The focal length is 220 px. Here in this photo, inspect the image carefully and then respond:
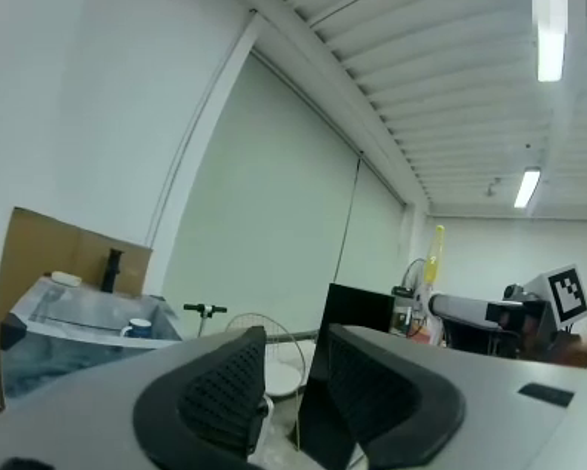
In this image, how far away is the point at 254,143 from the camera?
1.532 metres

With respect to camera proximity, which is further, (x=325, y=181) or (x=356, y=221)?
(x=356, y=221)

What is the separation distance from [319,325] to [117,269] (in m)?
2.028

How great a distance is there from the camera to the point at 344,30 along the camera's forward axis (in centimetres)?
139.6

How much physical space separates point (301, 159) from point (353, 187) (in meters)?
0.951

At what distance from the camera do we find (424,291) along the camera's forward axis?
24.4 cm

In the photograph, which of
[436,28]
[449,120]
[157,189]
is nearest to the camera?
[157,189]

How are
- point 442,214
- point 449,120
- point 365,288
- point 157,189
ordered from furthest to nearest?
point 442,214, point 365,288, point 449,120, point 157,189

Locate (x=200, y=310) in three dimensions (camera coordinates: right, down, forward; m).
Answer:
(-0.466, 0.389, 1.067)

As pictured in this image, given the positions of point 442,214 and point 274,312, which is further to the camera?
point 442,214

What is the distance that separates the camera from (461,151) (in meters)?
2.484

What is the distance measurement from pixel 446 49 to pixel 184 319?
280.5cm

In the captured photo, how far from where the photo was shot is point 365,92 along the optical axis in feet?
6.718

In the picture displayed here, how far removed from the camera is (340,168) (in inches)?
93.14

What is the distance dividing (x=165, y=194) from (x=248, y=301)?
3.242 ft

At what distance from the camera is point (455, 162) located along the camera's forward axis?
2747 mm

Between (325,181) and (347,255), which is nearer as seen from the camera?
(325,181)

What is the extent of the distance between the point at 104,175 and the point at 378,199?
3170 mm

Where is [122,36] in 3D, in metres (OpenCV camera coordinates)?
(-0.840, -0.944, 0.672)

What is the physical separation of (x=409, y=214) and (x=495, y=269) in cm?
197.6

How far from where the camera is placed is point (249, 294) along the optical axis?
163.2 cm

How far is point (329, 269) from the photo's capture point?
7.743 feet

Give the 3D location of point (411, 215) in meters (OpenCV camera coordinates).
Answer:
(2.204, -0.334, 3.888)
